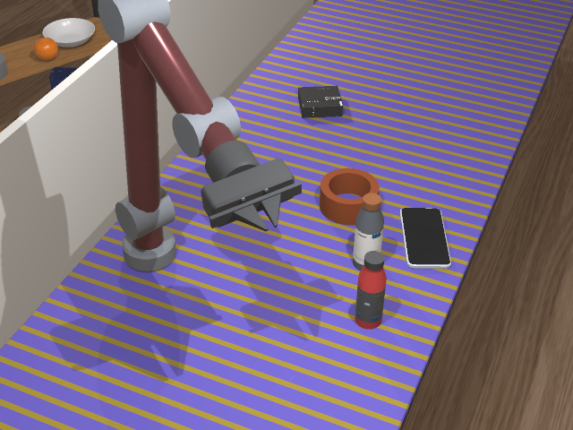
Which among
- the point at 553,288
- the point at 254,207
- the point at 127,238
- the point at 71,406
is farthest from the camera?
the point at 553,288

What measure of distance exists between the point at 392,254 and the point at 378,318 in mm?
176

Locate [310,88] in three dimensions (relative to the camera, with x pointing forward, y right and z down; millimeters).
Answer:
(1918, 50, -268)

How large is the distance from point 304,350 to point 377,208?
255 millimetres

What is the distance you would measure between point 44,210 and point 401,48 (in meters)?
0.908

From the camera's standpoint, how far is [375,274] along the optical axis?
1356 mm

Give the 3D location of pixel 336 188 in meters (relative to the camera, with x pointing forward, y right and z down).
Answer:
(1.670, 0.092, -0.049)

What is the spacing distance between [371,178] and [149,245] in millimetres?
422

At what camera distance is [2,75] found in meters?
2.687

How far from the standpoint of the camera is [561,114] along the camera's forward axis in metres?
3.134

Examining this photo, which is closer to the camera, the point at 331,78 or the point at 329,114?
the point at 329,114

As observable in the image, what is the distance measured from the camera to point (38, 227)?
1708mm

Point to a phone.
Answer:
(424,238)

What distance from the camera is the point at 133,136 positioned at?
4.421ft

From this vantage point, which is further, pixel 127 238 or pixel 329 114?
pixel 329 114

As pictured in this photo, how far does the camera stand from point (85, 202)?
1.842m

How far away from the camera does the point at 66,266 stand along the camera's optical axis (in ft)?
6.040

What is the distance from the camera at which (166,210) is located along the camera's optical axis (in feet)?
4.829
